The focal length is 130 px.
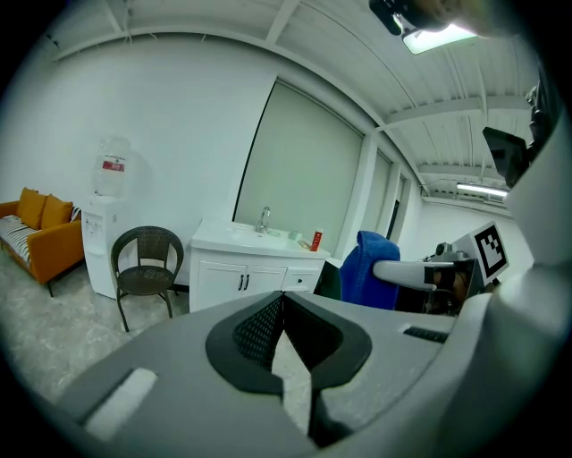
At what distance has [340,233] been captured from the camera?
2.013m

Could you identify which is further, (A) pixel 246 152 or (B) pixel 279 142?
(B) pixel 279 142

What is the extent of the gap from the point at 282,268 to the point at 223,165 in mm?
1021

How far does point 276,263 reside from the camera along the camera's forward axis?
92.6 centimetres

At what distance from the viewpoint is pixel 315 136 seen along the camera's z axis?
4.985 ft

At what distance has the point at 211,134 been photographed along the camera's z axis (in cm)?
98.6

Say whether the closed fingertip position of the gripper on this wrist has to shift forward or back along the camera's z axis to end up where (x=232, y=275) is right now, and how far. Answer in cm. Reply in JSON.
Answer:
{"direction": "forward", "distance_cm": 70.5}

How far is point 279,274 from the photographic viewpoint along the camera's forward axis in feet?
3.138

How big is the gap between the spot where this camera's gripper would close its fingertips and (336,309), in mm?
43

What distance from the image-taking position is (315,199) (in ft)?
5.550

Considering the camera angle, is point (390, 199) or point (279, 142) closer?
point (279, 142)

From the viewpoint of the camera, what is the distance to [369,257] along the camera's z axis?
0.519ft

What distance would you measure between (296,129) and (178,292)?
2.253 m

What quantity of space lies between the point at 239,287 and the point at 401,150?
3241mm

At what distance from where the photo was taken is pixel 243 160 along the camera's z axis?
116.0cm

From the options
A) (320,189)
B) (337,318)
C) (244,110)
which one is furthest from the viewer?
(320,189)

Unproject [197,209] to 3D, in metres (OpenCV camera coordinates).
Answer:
(-0.780, -0.141, 1.076)

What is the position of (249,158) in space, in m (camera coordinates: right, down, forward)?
(-0.359, -0.686, 1.282)

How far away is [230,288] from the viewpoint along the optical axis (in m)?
0.827

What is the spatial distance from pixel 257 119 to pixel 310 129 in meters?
0.703

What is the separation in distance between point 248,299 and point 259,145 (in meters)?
1.517

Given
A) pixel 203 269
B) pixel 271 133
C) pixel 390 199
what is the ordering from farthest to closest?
pixel 390 199 → pixel 271 133 → pixel 203 269

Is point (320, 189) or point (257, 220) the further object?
point (320, 189)

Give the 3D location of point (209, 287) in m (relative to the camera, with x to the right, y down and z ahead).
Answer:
(-0.488, 0.403, 0.767)

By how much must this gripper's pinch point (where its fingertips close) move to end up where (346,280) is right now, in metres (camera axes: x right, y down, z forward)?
(0.076, 0.022, 0.058)

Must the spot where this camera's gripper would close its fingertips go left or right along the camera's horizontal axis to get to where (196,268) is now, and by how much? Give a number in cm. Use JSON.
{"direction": "left", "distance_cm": 54.1}

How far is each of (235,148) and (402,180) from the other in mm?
3554
